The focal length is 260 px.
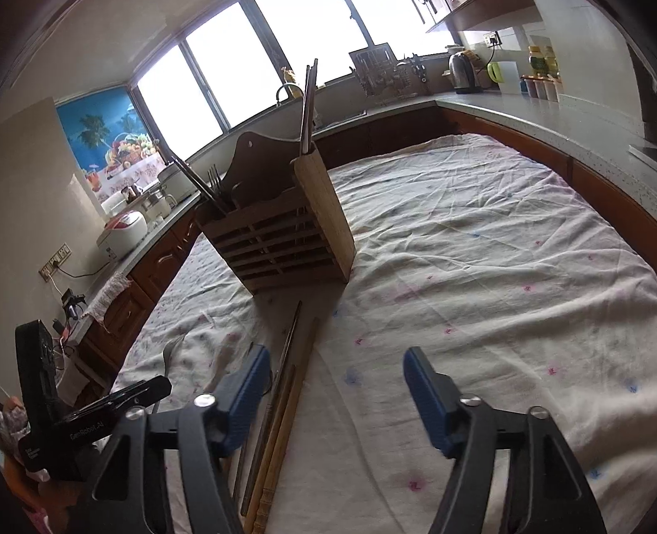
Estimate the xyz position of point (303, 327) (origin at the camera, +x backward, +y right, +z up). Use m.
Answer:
(-0.251, -0.025, -0.060)

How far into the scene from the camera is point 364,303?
9.50 inches

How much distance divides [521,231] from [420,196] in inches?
6.60

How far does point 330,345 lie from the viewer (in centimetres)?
21.9

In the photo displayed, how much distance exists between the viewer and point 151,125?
1.736 meters

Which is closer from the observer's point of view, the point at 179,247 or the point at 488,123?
the point at 488,123

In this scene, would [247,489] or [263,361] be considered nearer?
[263,361]

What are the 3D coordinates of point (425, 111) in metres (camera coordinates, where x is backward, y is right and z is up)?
(-0.988, 0.447, 0.743)

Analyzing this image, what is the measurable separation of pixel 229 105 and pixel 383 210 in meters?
2.068

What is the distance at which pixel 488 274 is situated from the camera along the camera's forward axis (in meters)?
0.200

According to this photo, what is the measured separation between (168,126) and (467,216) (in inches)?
102.72

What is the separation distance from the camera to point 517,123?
38.1 centimetres

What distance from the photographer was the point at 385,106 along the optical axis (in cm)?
123.3

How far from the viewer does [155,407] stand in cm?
23.1

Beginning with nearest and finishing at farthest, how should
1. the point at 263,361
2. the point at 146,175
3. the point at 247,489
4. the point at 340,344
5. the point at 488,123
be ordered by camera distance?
the point at 263,361, the point at 247,489, the point at 340,344, the point at 488,123, the point at 146,175

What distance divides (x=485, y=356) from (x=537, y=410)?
0.102 meters

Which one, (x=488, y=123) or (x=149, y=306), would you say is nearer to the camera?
(x=488, y=123)

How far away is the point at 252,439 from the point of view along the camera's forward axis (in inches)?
6.68

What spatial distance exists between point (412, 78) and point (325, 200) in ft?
4.930

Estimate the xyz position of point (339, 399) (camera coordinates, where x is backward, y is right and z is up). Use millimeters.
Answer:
(-174, 8, -99)

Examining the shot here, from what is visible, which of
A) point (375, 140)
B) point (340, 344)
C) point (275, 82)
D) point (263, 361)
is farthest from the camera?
point (275, 82)

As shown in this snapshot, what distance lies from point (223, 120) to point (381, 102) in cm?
130.4

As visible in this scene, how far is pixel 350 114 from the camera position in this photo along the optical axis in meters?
1.490
